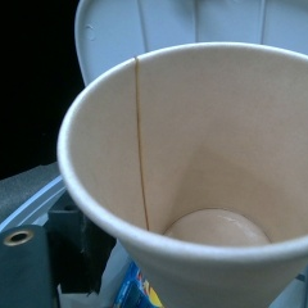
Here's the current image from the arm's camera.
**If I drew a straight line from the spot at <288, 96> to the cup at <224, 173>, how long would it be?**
The vector from the spot at <288, 96> to the cup at <224, 173> has a length of 5.9 centimeters.

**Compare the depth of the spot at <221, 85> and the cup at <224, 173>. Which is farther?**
Ranking the spot at <221, 85> and the cup at <224, 173> by depth, the farther comes out as the cup at <224, 173>.

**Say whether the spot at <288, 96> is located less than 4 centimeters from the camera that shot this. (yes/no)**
no

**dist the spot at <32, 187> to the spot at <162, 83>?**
A straight line from the spot at <32, 187> to the spot at <162, 83> would be 163.2 centimeters long.

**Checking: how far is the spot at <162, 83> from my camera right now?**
Looking through the camera, the spot at <162, 83> is about 9.3 centimeters away.

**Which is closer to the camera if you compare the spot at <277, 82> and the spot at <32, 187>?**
The nearer to the camera, of the spot at <277, 82> and the spot at <32, 187>, is the spot at <277, 82>.

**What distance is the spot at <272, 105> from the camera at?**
Looking through the camera, the spot at <272, 105> is about 9.1 centimeters away.

